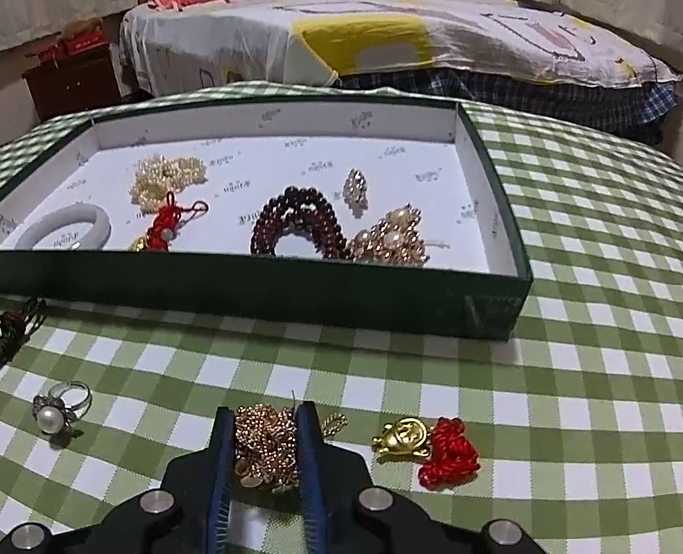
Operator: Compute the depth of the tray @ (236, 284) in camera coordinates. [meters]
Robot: about 0.167 m
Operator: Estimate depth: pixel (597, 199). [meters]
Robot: about 0.276 m
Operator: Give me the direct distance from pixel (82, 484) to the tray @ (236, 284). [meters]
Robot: about 0.099 m
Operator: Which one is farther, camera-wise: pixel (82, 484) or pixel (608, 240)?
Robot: pixel (608, 240)
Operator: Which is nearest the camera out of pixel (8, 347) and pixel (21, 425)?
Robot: pixel (21, 425)
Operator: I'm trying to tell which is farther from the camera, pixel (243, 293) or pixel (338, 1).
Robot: pixel (338, 1)
